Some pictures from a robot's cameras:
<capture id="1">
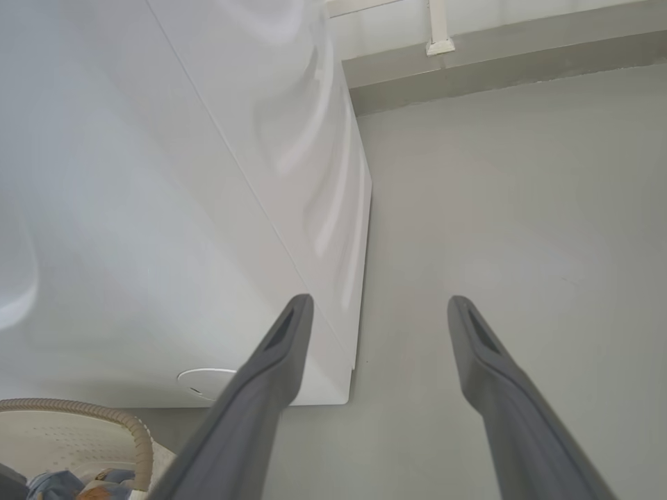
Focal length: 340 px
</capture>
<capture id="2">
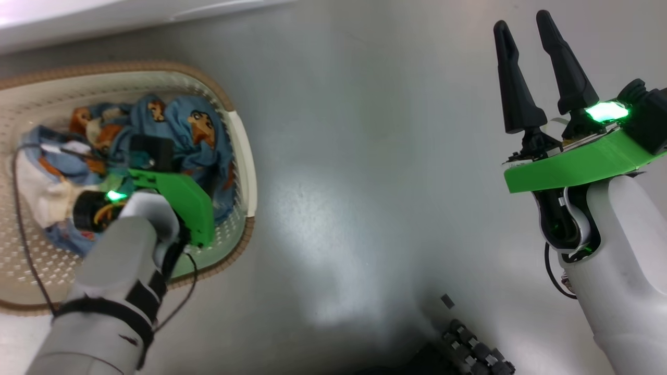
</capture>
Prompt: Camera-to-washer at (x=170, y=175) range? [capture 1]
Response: 157 mm

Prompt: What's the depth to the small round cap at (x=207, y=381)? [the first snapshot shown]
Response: 343 mm

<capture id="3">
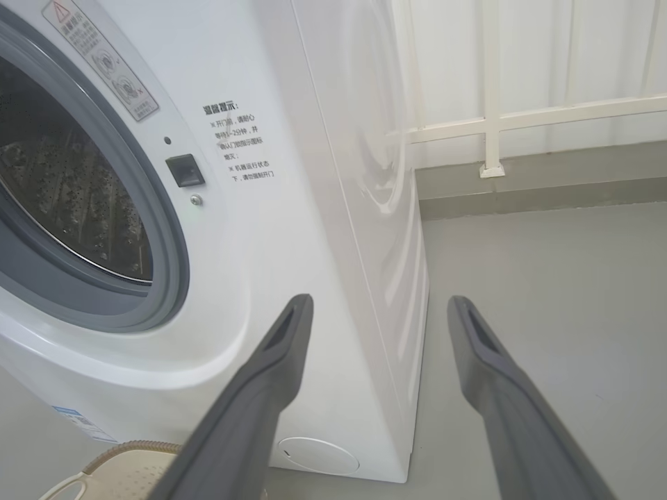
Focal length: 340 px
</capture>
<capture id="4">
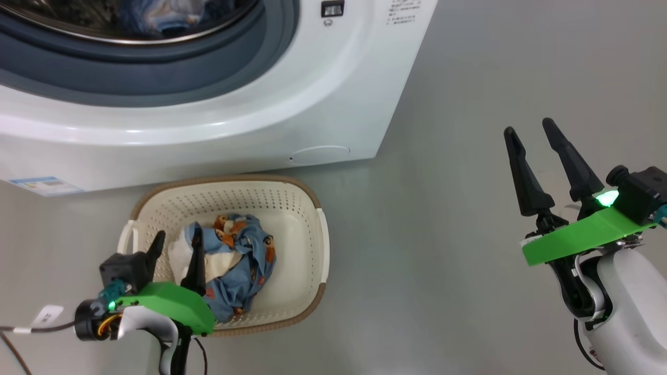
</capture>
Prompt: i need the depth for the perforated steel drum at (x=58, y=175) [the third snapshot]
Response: 525 mm

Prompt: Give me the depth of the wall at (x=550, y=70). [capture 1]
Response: 693 mm

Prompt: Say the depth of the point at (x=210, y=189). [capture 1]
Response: 182 mm

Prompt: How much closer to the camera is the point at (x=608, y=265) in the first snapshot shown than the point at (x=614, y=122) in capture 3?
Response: 455 mm

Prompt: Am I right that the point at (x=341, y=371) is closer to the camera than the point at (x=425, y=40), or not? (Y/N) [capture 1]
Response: Y

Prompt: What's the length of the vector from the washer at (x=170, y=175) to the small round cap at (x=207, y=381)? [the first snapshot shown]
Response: 252 mm

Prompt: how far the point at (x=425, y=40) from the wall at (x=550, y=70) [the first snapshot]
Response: 313 mm

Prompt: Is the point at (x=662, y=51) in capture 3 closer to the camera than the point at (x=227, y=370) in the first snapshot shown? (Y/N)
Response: N

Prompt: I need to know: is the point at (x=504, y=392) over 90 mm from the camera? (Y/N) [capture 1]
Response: N

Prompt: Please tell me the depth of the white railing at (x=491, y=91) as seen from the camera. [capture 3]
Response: 816 mm

